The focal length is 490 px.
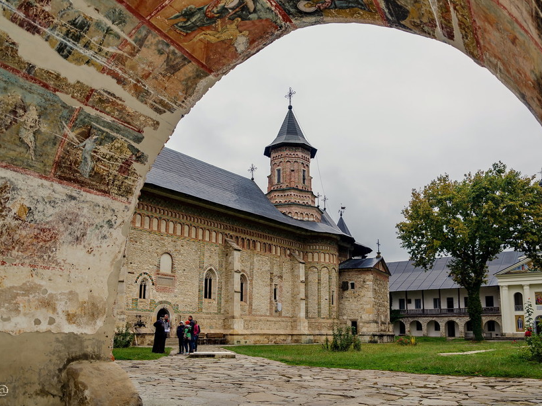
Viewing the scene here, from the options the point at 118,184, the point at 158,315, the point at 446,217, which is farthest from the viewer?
the point at 446,217

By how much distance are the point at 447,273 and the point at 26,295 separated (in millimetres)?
52466

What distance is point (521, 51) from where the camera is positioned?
3354mm

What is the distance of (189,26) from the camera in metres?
4.92

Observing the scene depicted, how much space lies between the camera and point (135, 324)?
22.1 meters

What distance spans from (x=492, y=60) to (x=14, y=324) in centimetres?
511

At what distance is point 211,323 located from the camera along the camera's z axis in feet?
85.7

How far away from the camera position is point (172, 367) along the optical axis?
1156 cm

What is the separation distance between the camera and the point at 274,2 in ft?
15.4

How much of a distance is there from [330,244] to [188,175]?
39.4ft

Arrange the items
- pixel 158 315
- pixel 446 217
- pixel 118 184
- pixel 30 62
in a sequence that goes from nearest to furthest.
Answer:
1. pixel 30 62
2. pixel 118 184
3. pixel 158 315
4. pixel 446 217

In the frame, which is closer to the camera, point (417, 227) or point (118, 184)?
point (118, 184)

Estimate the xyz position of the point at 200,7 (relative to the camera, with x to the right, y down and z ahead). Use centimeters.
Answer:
(-67, -186, 469)

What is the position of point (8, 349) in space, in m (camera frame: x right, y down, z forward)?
(-2.66, 1.48, 5.01)

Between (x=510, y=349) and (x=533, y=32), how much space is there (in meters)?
19.5

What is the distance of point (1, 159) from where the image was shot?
4976mm

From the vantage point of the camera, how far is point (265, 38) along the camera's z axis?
5.33 metres

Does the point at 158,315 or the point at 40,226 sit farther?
the point at 158,315

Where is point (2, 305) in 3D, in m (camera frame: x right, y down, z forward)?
(-2.70, 1.03, 4.98)

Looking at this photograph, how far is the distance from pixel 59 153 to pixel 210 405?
3.52 meters

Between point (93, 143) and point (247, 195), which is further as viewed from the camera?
point (247, 195)

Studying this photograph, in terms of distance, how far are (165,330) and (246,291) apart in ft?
32.6

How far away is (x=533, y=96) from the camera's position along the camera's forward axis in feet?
11.6
